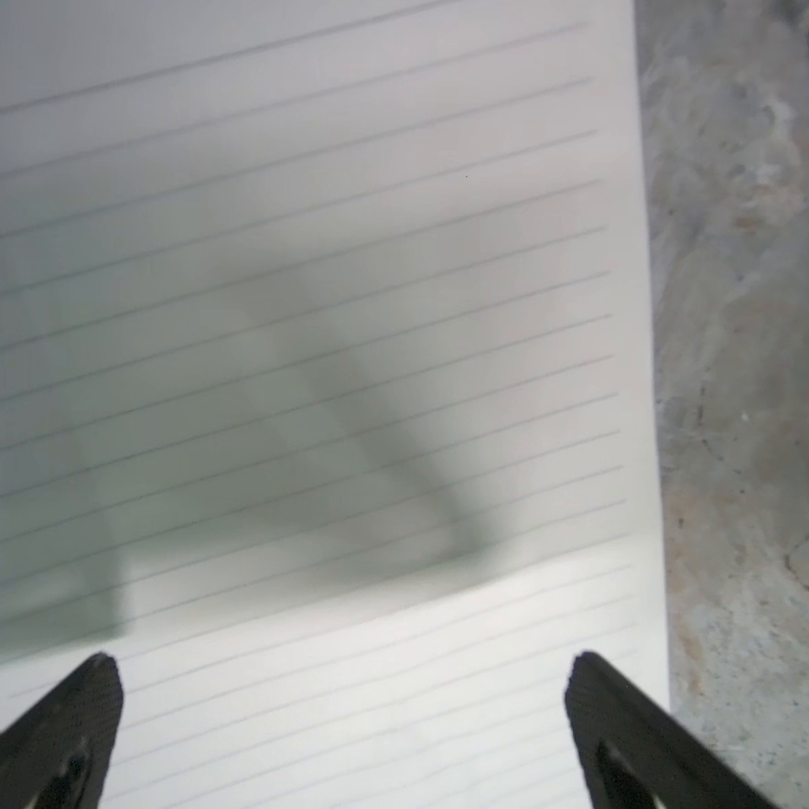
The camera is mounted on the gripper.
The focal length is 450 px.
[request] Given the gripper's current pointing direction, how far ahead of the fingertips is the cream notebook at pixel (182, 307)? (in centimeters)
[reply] 3.3 centimeters from the fingertips.
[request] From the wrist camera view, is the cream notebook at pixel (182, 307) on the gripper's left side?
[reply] Yes.
